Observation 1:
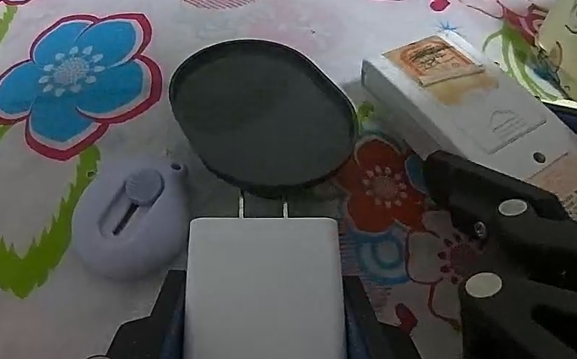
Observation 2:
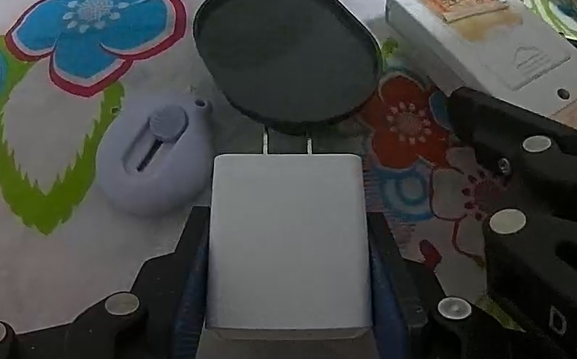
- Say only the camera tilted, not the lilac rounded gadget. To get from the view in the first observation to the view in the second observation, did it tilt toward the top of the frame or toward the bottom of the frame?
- Toward the bottom of the frame
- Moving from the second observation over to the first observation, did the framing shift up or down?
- Up
